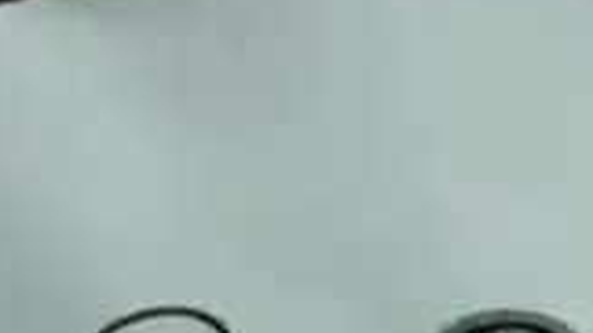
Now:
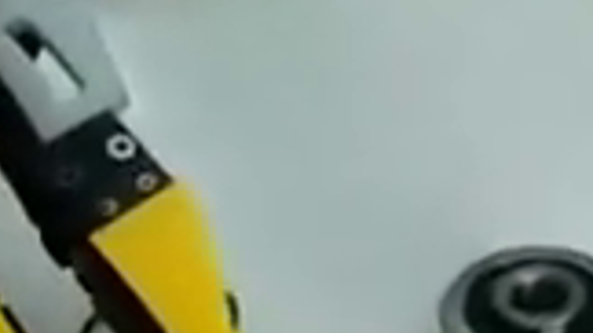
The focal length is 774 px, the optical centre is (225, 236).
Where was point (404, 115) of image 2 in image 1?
[388, 158]
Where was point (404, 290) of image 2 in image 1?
out of view
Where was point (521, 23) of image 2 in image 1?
[503, 73]
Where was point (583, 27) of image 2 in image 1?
[562, 83]
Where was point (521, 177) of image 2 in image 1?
[497, 232]
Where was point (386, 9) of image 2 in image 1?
[372, 44]
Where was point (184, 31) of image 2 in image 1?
[173, 46]
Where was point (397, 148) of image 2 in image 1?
[380, 191]
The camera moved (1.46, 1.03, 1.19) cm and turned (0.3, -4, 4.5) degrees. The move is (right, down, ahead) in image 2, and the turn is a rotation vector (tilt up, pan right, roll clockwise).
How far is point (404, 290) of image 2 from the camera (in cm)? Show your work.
Same point in image 1: out of view, so can't triangulate
Estimated depth ≈ 19.0 cm
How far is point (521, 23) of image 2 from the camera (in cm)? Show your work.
Same point in image 1: (503, 73)
Lens distortion: too large to triangulate
Estimated depth ≈ 32.3 cm
